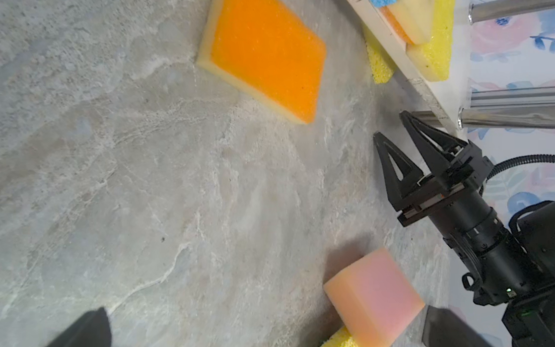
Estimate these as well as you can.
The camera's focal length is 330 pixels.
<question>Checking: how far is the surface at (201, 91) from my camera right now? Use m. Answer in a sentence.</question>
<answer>That's 0.219 m.</answer>
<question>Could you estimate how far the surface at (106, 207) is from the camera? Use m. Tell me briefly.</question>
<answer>Close to 0.181 m.</answer>
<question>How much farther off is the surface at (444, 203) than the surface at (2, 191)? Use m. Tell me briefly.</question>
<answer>About 0.216 m.</answer>
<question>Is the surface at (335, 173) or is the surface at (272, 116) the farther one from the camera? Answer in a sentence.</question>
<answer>My answer is the surface at (335, 173).</answer>
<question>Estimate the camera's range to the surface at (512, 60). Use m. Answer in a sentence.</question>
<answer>The depth is 0.718 m.</answer>
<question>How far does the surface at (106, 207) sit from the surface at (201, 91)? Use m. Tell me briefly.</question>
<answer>Somewhere around 0.089 m.</answer>
